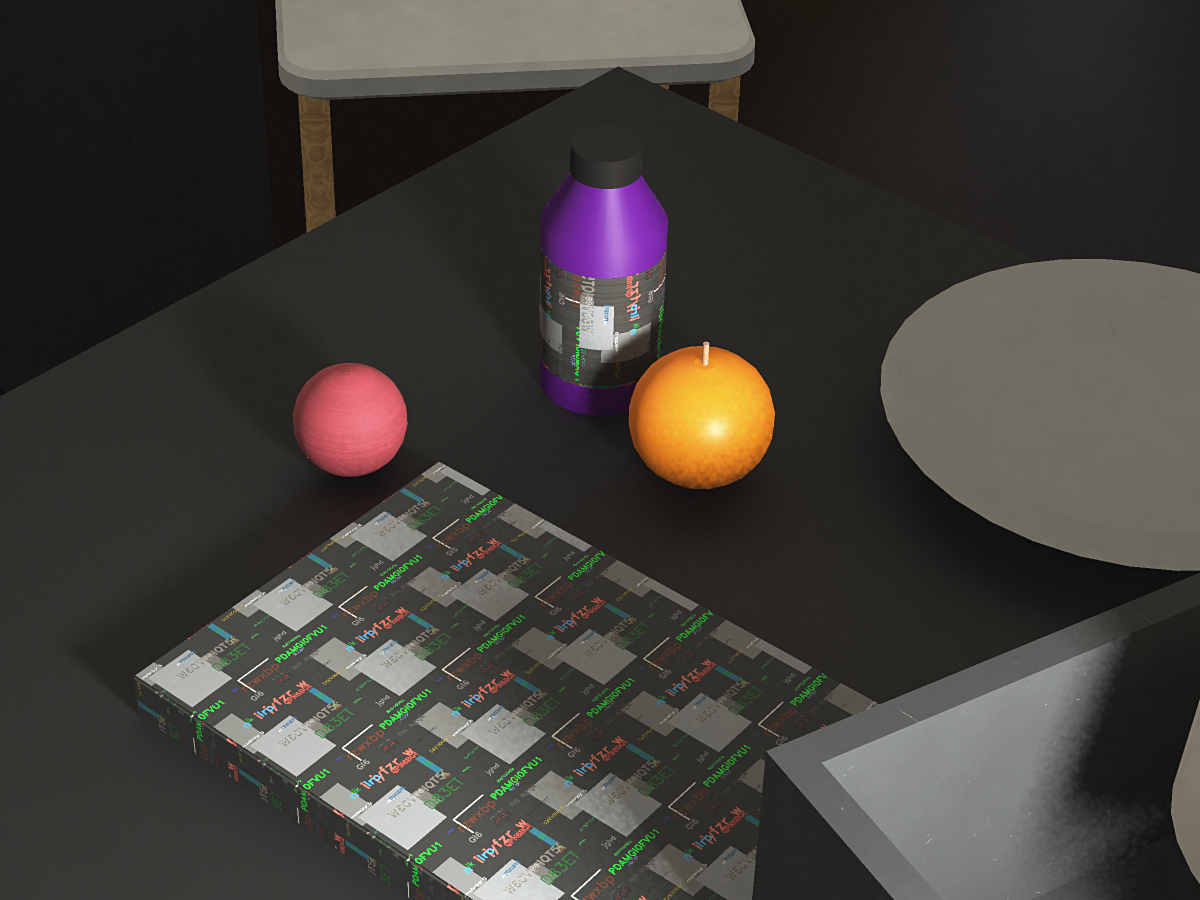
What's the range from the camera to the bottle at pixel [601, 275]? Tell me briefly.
I'd say 1.00m.
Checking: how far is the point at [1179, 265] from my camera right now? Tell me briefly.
About 2.75m.
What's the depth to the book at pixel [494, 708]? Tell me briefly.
Approximately 0.87m.
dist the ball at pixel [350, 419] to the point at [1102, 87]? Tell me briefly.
Approximately 2.27m.
